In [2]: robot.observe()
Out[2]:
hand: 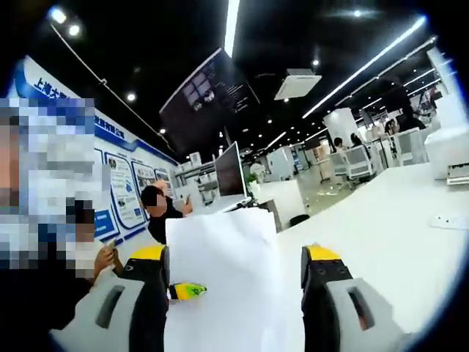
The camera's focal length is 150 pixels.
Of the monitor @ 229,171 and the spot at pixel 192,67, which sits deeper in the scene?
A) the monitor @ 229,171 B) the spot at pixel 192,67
B
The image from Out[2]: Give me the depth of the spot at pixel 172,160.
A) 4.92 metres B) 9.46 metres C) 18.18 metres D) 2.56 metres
A
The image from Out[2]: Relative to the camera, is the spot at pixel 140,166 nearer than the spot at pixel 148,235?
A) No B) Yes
A
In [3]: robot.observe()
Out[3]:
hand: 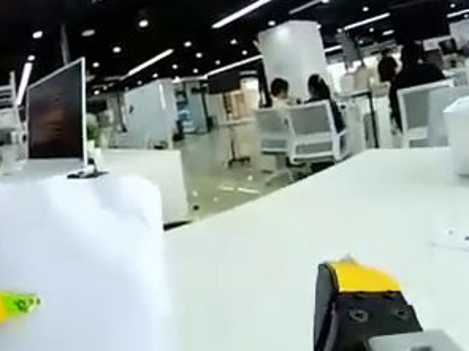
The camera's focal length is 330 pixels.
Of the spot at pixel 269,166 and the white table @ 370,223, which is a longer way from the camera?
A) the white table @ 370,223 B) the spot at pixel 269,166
B
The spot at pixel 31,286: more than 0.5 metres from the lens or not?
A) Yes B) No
B
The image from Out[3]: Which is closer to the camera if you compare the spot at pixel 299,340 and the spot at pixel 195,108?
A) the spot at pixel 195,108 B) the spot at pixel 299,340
B
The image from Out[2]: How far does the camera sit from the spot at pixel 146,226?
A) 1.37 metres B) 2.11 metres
B
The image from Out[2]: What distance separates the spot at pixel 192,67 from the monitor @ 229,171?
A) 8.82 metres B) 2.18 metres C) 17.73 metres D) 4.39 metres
B
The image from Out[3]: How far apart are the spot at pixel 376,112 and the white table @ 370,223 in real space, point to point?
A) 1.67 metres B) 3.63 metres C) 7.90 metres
B
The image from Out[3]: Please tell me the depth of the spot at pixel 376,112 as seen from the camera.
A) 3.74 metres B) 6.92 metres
A
